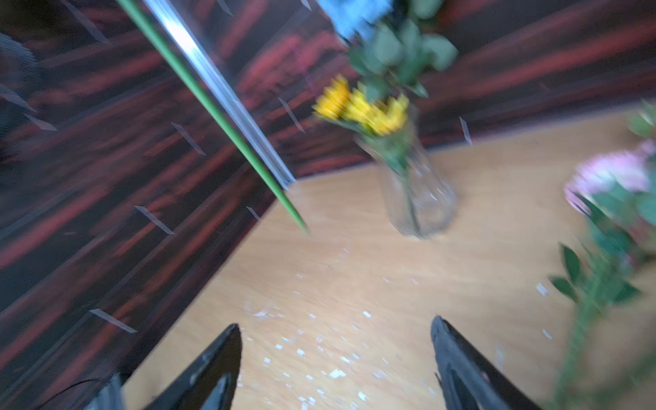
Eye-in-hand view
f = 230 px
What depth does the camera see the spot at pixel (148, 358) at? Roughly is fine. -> 58 centimeters or so.
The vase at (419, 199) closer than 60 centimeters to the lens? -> yes
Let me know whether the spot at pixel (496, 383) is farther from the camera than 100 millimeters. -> no
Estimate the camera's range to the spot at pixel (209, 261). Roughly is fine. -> I'd estimate 77 centimeters.
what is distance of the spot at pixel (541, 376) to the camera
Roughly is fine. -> Roughly 21 centimeters.
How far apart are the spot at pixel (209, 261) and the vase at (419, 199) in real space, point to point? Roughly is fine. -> roughly 71 centimeters
